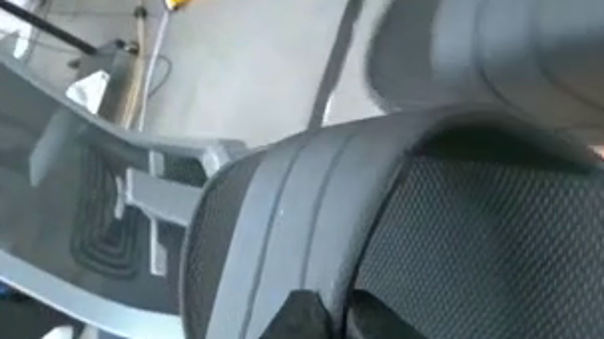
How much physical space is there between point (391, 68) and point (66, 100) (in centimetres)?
113.0

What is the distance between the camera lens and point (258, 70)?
227.4 centimetres

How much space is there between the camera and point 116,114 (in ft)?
9.85

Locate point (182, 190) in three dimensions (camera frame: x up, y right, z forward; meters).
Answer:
(-0.041, -0.232, 1.241)

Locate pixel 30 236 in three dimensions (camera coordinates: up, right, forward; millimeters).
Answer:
(-108, -438, 1017)

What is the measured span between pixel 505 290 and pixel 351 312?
63mm

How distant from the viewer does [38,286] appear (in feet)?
3.21

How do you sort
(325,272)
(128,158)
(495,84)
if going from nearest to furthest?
(325,272) < (495,84) < (128,158)

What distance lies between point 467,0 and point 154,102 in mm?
2709

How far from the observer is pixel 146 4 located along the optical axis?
324.3cm

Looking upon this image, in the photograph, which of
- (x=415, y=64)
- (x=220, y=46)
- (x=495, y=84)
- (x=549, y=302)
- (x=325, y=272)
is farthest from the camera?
(x=220, y=46)

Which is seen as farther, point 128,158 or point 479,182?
point 128,158

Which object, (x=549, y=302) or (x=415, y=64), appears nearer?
(x=549, y=302)

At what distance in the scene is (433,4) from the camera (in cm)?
23.2

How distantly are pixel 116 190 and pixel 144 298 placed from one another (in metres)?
0.22

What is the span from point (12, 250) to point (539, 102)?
0.95m

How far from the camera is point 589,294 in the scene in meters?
0.14

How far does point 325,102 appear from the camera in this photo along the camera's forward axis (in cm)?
193.5

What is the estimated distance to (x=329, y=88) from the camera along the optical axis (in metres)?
1.94

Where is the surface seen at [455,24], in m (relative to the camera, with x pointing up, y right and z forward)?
(0.043, 0.045, 0.197)

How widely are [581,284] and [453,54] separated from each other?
84 mm

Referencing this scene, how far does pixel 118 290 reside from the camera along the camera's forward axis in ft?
3.62
